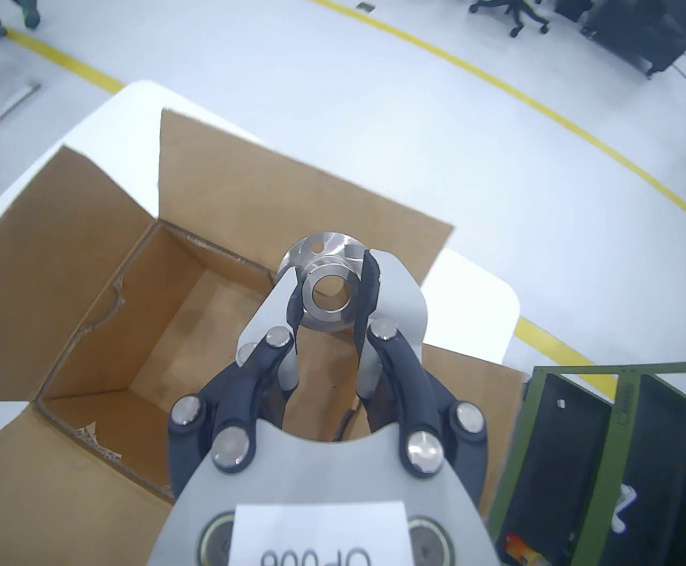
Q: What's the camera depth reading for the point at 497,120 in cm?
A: 145.2 cm
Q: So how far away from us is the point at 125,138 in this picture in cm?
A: 52.0 cm
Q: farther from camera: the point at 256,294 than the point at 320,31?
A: No
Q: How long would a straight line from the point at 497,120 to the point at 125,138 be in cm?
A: 180.1 cm
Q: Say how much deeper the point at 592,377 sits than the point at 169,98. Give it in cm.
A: 49.5 cm
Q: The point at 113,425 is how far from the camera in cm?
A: 27.4 cm
